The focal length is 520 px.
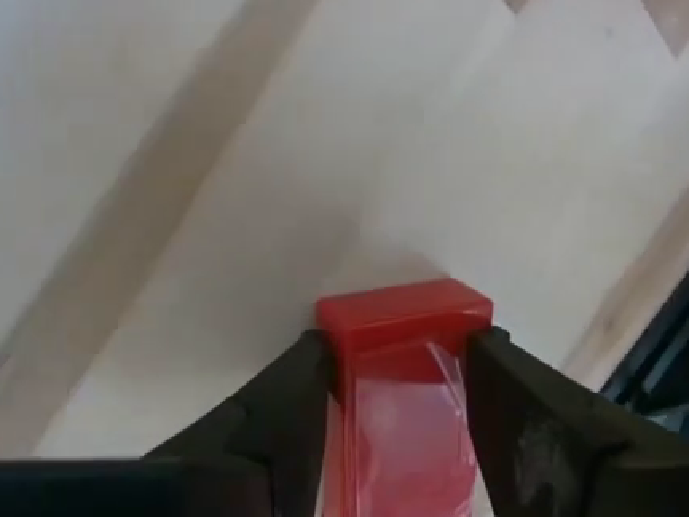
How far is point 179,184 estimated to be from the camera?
0.080 metres

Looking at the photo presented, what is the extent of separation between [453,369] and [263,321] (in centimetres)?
3.7

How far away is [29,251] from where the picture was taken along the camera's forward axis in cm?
7.6

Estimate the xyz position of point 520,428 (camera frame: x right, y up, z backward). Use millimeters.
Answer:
(26, -25, -75)

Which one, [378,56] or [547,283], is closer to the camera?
[378,56]

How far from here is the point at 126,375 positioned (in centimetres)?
8.8

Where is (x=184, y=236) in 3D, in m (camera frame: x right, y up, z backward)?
(-0.026, 0.003, -0.083)

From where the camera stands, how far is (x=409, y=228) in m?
0.095

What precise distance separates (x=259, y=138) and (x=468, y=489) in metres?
0.084

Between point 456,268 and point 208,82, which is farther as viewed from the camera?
point 456,268

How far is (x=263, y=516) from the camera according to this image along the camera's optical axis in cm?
5.6

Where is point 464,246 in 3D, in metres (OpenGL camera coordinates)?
(0.023, 0.002, -0.099)

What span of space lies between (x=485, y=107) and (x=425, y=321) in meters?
0.039

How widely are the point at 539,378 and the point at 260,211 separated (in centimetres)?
5.2

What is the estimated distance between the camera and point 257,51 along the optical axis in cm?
7.7

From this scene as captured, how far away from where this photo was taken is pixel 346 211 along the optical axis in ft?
0.295

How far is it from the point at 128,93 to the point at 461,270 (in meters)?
0.066

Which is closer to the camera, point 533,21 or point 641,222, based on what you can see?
point 533,21

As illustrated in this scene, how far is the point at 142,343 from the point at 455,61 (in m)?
0.071

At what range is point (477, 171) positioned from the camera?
95mm

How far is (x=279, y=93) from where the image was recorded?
80mm
